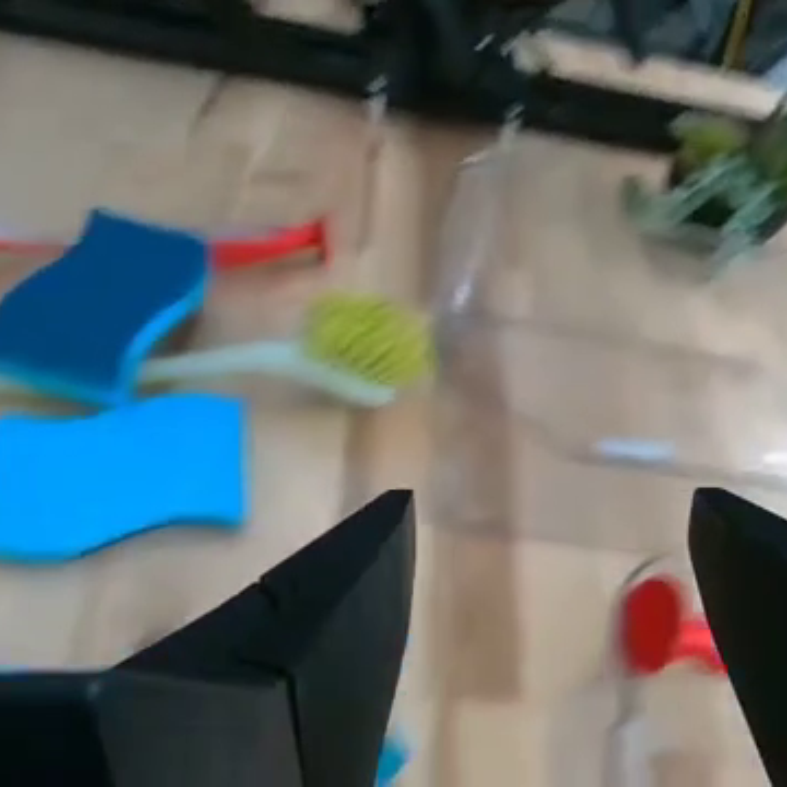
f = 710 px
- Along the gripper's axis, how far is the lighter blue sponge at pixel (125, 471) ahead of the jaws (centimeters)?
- approx. 17.9 cm
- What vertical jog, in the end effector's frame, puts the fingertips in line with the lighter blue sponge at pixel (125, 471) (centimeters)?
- down: 8.3 cm
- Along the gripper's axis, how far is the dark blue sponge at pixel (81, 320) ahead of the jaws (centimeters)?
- approx. 22.3 cm
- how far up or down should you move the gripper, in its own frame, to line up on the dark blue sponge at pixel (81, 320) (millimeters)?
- down: 27 mm
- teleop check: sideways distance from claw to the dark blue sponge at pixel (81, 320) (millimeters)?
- left: 205 mm
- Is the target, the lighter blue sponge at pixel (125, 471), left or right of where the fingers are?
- left
